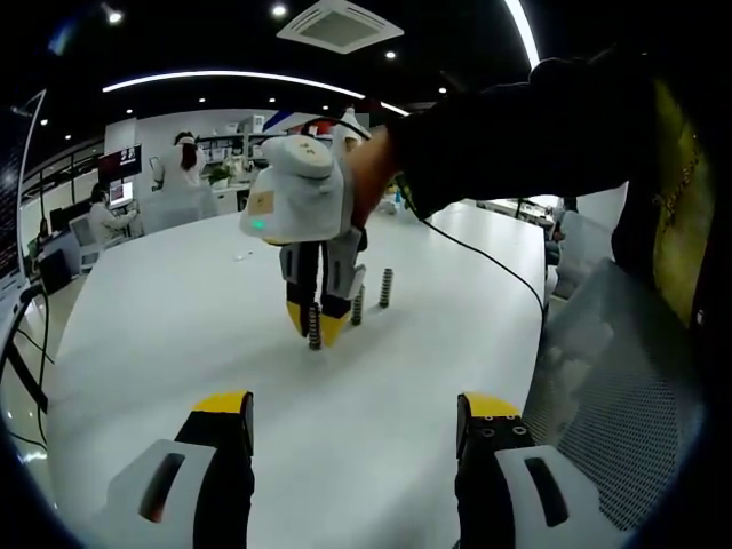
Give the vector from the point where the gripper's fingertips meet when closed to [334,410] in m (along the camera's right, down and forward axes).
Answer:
(-0.028, 0.057, 0.087)

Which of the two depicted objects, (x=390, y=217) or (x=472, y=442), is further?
(x=390, y=217)

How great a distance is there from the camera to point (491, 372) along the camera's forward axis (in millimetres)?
248

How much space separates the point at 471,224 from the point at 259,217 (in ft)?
3.642

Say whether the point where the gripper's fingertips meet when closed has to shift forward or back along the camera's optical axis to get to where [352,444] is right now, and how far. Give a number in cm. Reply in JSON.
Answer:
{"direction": "forward", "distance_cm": 5.6}

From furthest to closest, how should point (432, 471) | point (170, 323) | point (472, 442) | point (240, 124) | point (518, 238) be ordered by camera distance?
point (240, 124)
point (518, 238)
point (170, 323)
point (432, 471)
point (472, 442)

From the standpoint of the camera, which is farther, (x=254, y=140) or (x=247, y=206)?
(x=254, y=140)

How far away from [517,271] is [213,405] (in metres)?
0.683

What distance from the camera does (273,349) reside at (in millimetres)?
267

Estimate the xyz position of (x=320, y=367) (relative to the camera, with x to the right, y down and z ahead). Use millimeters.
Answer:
(-43, 90, 250)

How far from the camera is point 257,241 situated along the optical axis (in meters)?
0.622

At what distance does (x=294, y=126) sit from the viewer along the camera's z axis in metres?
4.750

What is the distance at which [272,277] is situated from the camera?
0.432 meters

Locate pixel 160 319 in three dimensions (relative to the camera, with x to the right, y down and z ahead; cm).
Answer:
(-31.2, 5.4, 28.0)

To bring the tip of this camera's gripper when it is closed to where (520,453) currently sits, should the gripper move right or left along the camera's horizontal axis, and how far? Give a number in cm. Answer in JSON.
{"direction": "right", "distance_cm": 4.9}

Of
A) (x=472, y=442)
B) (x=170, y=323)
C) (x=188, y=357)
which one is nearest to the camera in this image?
(x=472, y=442)

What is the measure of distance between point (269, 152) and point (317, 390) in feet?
0.688

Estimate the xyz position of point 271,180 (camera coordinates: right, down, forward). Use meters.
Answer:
(-0.058, -0.068, 0.140)

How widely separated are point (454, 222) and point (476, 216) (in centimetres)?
40.7

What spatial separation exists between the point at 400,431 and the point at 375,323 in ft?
0.542

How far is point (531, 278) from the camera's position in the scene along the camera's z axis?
0.517 m

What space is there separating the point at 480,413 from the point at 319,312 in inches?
7.94

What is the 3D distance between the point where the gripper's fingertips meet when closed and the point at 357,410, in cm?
10.7

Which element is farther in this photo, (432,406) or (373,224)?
(373,224)

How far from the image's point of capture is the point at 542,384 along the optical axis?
0.786 ft

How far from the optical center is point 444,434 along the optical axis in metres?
0.180

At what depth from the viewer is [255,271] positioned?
1.473 feet
